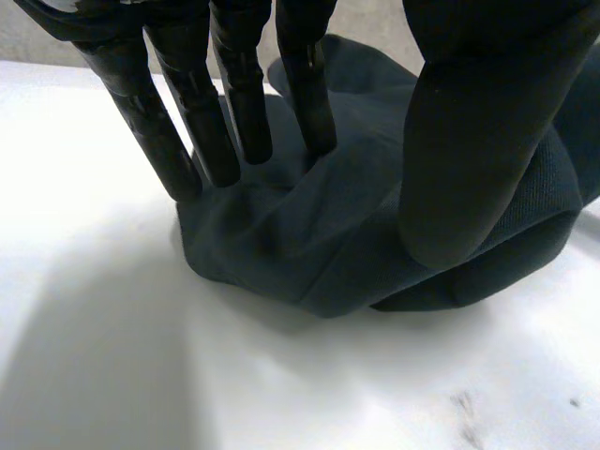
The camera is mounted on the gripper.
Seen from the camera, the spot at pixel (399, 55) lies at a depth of 76.2 cm.
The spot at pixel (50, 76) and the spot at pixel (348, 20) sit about 51.1 cm from each other.
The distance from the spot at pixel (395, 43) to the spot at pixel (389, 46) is 1.4 cm.
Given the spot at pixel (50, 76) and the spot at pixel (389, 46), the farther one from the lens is the spot at pixel (389, 46).
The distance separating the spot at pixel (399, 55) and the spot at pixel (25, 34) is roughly 66.0 cm.
